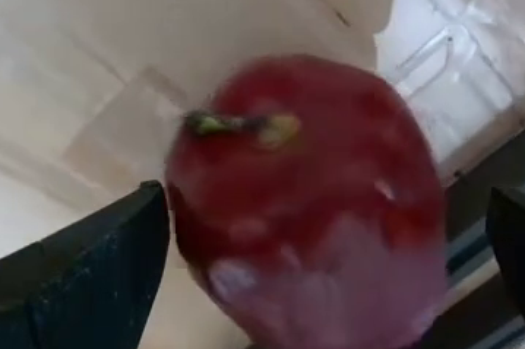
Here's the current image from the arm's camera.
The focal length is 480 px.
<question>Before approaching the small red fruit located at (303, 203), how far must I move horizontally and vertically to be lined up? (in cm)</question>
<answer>0.8 centimeters to the left; 0.6 centimeters up</answer>
